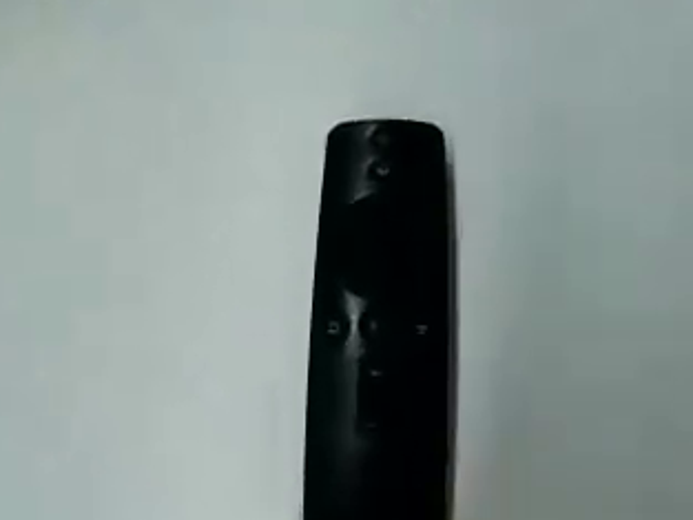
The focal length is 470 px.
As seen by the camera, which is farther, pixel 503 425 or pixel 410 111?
pixel 410 111

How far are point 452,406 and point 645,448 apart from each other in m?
0.065

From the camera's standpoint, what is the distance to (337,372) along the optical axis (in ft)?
0.374

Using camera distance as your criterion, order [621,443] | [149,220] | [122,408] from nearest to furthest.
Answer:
[621,443] → [122,408] → [149,220]

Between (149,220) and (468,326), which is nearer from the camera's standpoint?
(468,326)

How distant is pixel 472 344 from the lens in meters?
0.132

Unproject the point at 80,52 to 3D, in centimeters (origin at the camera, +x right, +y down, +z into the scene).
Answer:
(-14.0, -11.2, 20.0)

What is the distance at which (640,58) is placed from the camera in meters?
0.164

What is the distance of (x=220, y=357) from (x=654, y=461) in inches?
5.58

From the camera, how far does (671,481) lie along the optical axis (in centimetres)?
11.0

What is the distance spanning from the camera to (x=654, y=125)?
15.2 centimetres

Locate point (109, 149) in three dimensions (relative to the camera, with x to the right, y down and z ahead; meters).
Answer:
(-0.098, -0.048, 0.173)

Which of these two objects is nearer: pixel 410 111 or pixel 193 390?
pixel 193 390

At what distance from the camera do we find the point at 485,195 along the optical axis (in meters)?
0.148

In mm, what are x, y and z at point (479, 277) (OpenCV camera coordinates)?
(40, 5, 139)

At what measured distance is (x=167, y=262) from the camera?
0.152 m

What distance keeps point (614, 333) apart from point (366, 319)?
0.262 ft

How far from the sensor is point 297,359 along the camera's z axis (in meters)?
0.137

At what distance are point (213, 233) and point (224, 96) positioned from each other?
2.34 inches

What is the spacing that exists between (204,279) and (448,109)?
103 millimetres

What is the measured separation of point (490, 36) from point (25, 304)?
21.6cm

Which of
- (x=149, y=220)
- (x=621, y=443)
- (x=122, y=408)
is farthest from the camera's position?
(x=149, y=220)

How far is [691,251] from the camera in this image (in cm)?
13.4
